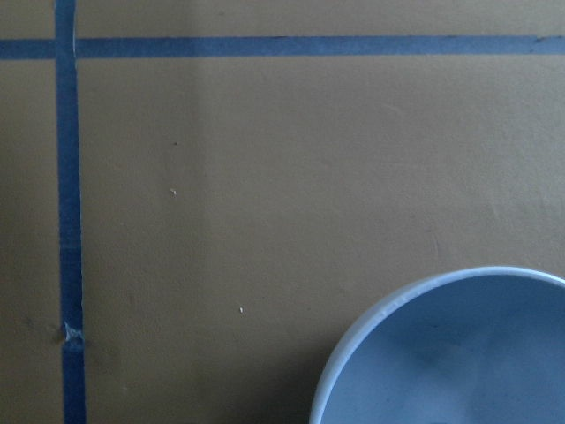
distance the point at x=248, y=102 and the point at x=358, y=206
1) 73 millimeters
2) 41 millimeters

1)

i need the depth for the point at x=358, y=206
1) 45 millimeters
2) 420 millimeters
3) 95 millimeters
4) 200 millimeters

4)

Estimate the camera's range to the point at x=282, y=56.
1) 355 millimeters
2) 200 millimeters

2)

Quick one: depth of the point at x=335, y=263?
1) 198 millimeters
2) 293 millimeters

1)

